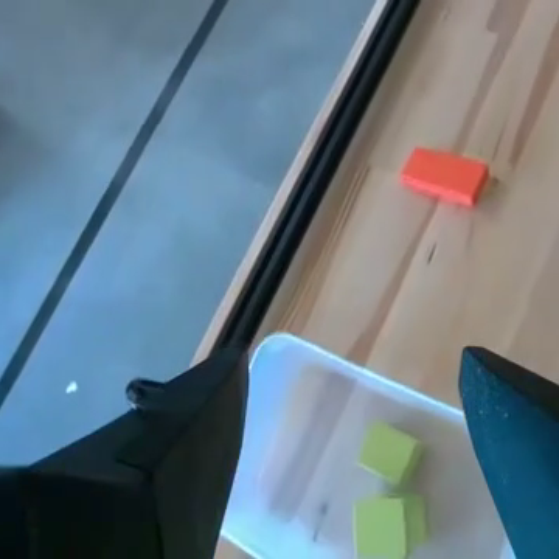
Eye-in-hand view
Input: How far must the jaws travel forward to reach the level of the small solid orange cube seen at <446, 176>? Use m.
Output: 0.290 m
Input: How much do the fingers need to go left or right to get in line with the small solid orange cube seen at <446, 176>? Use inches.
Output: right: 3.4 in
